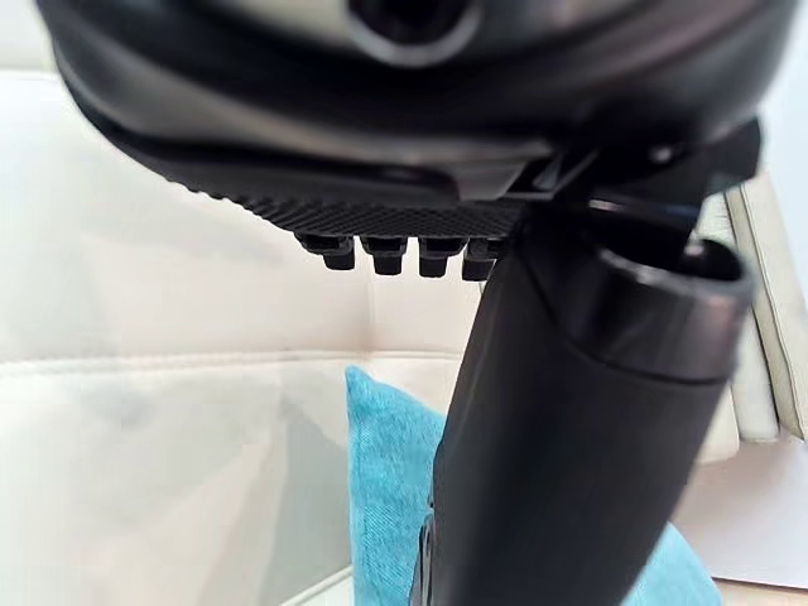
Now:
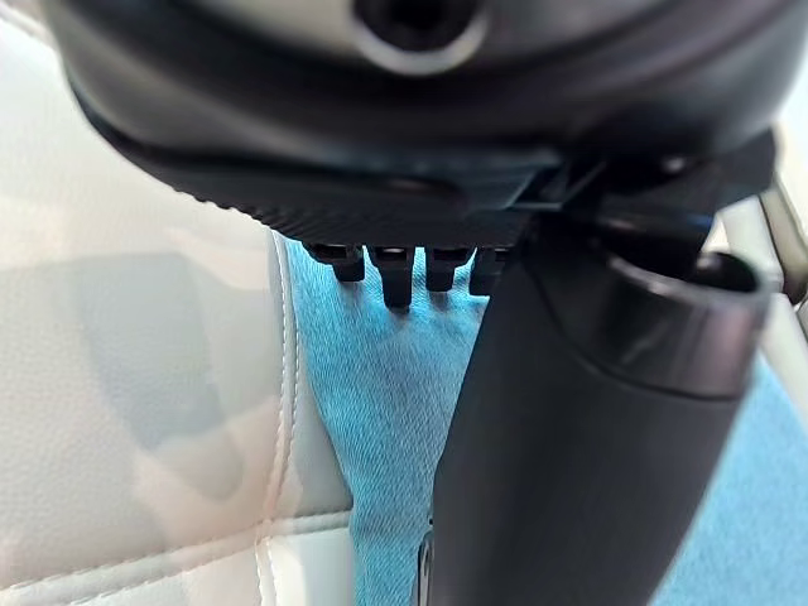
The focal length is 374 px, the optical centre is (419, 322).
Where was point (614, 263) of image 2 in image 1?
on the gripper
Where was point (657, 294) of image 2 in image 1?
on the gripper
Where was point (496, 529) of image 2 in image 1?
on the gripper
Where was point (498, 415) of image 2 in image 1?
on the gripper
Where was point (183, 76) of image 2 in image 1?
on the gripper
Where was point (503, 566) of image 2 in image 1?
on the gripper
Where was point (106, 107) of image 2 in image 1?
on the gripper
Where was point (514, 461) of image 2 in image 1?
on the gripper
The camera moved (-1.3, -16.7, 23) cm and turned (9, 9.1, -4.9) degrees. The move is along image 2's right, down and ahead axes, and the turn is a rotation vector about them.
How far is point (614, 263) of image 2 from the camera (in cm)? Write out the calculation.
Match in image 1: it moves with the camera, so can't triangulate
Depth by eye ≈ 4.7 cm
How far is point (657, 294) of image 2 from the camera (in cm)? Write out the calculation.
Match in image 1: it moves with the camera, so can't triangulate
Depth by eye ≈ 4.4 cm
